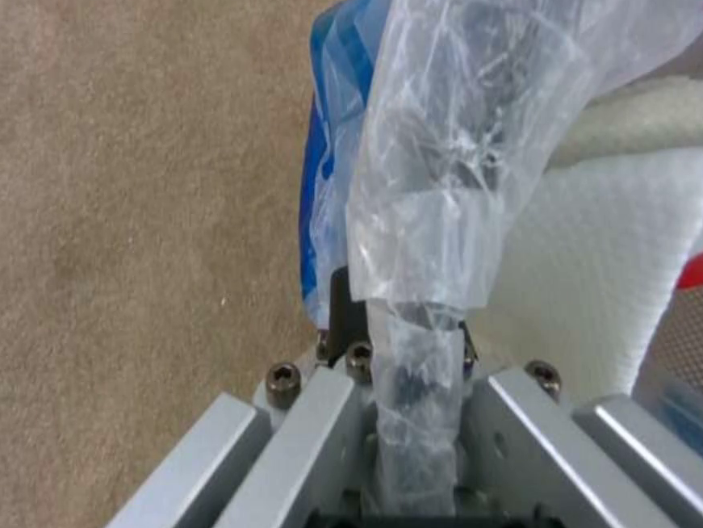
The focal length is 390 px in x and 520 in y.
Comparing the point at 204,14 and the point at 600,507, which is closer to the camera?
the point at 600,507

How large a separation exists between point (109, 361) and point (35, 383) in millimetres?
62

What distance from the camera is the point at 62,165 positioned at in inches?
14.94

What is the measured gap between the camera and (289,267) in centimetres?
41.2

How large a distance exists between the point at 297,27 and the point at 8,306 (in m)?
0.37

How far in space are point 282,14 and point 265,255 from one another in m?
0.22

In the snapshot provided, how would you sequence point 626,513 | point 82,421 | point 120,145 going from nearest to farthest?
point 626,513 < point 82,421 < point 120,145

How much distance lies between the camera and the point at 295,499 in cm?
6.6

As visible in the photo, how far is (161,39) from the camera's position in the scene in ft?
1.40

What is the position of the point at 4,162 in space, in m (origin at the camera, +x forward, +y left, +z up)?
(0.370, 0.339, 0.074)

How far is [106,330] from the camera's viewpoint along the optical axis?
362 millimetres

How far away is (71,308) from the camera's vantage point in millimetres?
359

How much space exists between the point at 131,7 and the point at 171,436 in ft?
1.16

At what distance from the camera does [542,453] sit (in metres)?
0.07

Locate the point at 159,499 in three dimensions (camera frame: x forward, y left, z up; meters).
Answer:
(0.065, 0.032, -0.030)

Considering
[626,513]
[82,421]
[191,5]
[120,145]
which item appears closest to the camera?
[626,513]

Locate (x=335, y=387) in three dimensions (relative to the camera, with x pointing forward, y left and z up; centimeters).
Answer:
(8.9, 0.4, -2.1)

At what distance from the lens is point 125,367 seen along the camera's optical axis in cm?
36.0

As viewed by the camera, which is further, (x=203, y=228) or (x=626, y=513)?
(x=203, y=228)

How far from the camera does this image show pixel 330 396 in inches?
3.41

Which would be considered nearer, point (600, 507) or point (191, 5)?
point (600, 507)

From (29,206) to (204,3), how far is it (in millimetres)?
246

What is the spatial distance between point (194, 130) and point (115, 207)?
0.10 m
